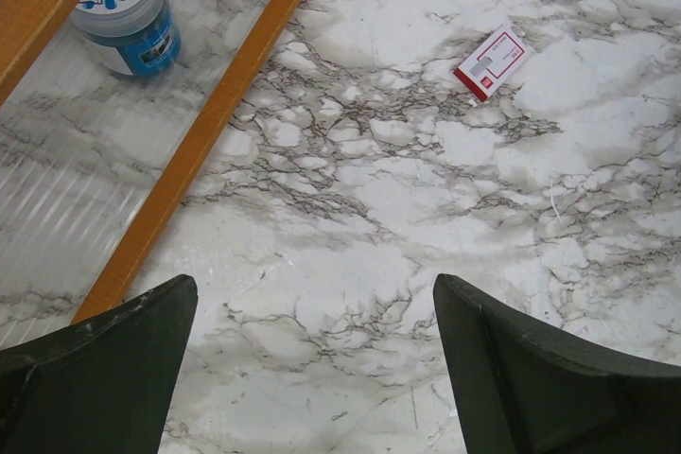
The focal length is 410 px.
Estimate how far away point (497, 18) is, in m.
0.39
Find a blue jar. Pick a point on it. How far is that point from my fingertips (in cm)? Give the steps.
Where the fingertips would meet: at (316, 283), depth ≈ 14.9 cm
Blue jar: at (128, 27), depth ≈ 26.0 cm
Ahead = object depth − fingertip depth = 26.0 − 14.9 = 11.1 cm
Right of the fingertips ≈ -12.6 cm
Down from the fingertips ≈ -14.9 cm
Total distance = √(ahead² + right² + down²) = √(11.1² + (-12.6)² + (-14.9)²) = 22.4 cm
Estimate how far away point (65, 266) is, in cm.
29.7
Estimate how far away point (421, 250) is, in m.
0.34
